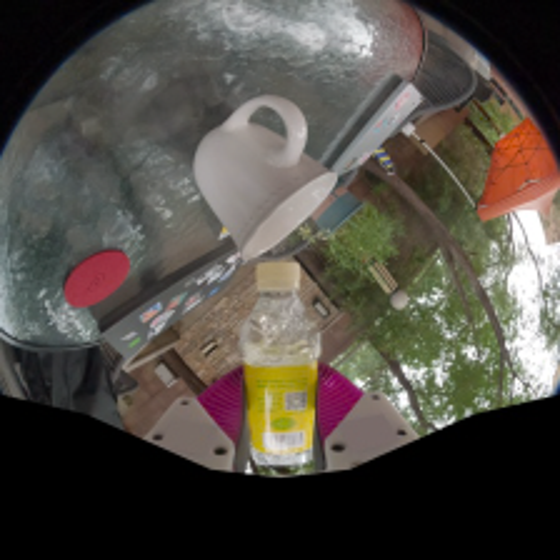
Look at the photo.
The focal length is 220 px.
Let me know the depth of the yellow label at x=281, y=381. 11.2 centimetres
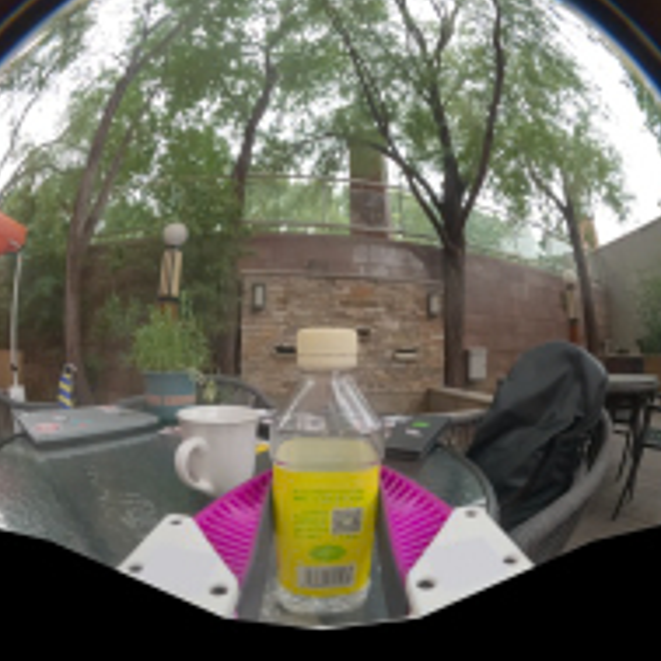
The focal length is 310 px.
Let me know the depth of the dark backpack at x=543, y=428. 42.2 centimetres
